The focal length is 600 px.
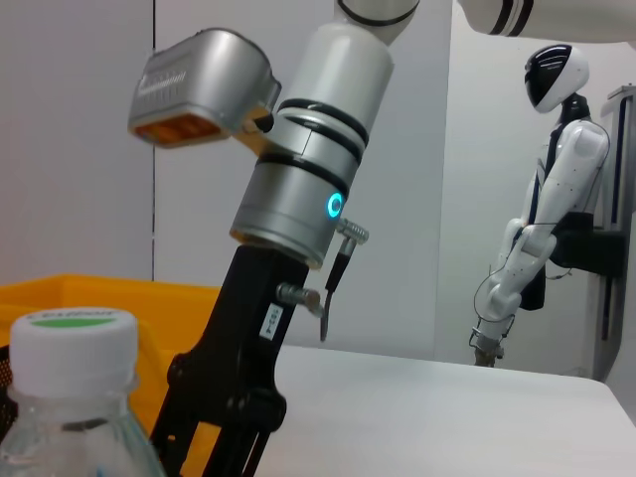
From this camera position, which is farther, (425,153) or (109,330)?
(425,153)

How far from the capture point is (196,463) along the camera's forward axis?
444 mm

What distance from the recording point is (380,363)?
0.724 meters

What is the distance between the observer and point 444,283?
2.515 metres

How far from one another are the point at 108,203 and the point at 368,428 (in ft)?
1.493

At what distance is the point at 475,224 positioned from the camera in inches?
97.16

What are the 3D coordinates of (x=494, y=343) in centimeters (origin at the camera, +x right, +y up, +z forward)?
(55.9, -31.2, 186.0)

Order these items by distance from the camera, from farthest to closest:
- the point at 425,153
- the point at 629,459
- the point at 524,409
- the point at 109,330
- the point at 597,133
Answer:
1. the point at 597,133
2. the point at 425,153
3. the point at 524,409
4. the point at 629,459
5. the point at 109,330

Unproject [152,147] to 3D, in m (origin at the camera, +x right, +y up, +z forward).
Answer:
(-0.215, 0.128, 0.824)

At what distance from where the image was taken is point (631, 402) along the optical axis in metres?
1.631

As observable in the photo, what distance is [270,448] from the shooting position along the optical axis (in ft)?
1.604

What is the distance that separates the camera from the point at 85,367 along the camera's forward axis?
0.153 meters

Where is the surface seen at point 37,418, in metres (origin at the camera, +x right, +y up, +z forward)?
(-0.069, -0.045, 0.155)

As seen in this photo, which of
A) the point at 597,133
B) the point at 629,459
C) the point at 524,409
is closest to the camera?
the point at 629,459

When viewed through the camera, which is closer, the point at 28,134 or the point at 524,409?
the point at 524,409

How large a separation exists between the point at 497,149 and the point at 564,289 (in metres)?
0.605

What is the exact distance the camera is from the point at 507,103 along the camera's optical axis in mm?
2408

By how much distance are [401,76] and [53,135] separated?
0.456m

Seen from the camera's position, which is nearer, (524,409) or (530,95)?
(524,409)

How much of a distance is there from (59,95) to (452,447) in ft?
2.084

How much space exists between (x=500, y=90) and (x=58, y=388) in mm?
2480

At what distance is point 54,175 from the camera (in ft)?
2.627

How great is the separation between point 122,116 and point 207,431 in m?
0.484
